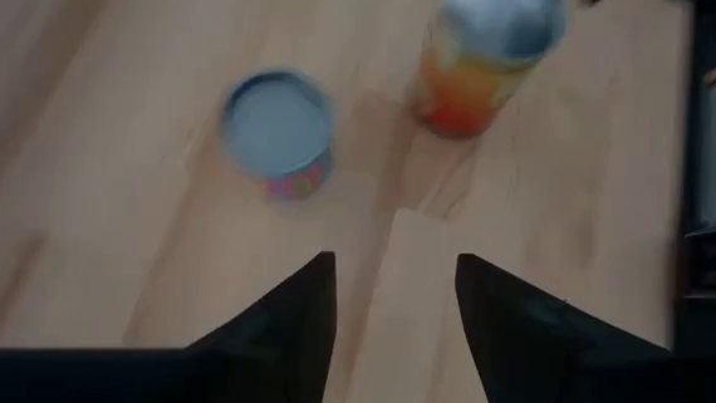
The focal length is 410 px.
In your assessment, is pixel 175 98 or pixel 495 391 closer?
pixel 495 391

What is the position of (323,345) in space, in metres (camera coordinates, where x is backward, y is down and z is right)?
(-0.087, 0.031, -0.007)

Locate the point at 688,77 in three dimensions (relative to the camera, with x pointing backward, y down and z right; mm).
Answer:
(-323, -101, 270)

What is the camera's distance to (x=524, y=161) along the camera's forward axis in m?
0.297

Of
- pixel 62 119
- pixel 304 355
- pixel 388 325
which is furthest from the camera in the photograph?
pixel 62 119

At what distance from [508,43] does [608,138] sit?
156mm

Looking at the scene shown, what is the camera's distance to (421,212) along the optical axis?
0.925ft

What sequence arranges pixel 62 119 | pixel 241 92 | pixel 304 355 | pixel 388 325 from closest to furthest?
pixel 304 355 → pixel 241 92 → pixel 388 325 → pixel 62 119

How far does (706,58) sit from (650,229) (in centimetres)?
16.3

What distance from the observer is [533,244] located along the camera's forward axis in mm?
281

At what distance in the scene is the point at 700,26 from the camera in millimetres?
337

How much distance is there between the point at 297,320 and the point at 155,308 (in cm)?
22.7

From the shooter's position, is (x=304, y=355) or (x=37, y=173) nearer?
(x=304, y=355)

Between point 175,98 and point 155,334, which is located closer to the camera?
point 155,334

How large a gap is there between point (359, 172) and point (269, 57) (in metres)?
0.113

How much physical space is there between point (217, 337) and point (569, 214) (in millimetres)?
285

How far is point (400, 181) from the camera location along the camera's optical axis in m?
0.287

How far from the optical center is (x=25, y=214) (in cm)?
26.6

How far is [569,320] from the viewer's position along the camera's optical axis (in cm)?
6.8

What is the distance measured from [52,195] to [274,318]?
0.277 meters

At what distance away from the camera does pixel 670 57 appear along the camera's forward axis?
1.076 ft

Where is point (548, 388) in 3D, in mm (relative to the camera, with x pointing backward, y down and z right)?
(-63, 30, 30)

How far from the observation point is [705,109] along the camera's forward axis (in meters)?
0.313
